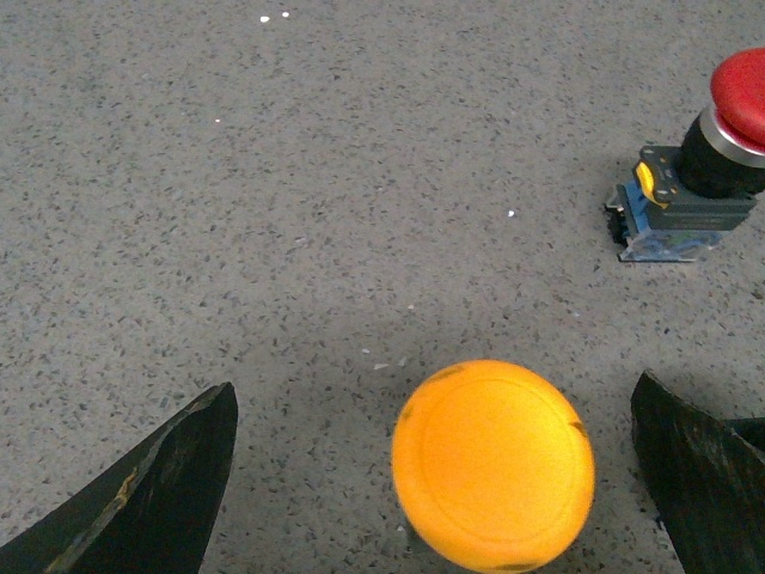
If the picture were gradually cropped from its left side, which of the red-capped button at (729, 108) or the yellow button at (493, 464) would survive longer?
The red-capped button
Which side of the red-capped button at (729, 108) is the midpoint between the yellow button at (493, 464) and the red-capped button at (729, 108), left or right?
Left
